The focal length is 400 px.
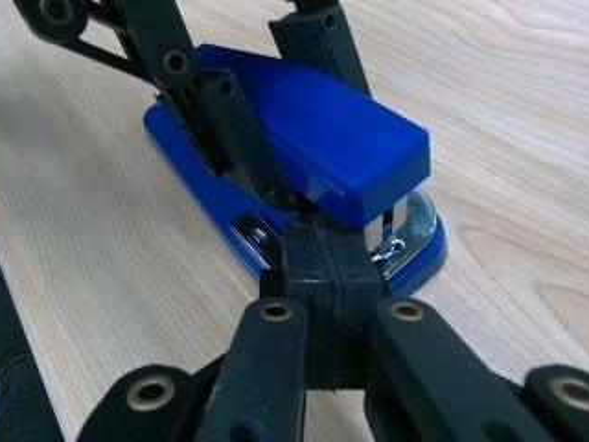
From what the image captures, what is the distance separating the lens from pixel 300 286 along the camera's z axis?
0.062 metres

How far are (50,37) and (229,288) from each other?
85mm

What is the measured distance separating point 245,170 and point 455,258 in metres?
0.075

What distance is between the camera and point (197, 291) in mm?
132

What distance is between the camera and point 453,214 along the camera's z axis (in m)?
0.138

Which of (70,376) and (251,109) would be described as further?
(70,376)

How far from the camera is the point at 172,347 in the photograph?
0.401 feet

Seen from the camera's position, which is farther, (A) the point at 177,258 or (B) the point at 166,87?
(A) the point at 177,258

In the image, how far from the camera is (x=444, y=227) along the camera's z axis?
0.135 m

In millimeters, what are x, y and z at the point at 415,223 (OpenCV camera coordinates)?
(36, 1, 120)

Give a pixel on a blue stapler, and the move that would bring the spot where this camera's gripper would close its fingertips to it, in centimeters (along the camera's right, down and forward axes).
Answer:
[297,161], offset (-0.4, -2.0, -2.5)

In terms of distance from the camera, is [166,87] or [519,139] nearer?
[166,87]

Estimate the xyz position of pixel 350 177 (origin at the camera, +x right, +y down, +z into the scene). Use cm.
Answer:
(1.1, -0.8, 7.9)

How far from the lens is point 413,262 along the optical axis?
0.388 ft

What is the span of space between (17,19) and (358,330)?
340mm

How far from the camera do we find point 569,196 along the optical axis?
0.137 m

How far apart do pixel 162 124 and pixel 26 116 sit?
9.5 cm

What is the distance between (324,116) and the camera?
0.293ft
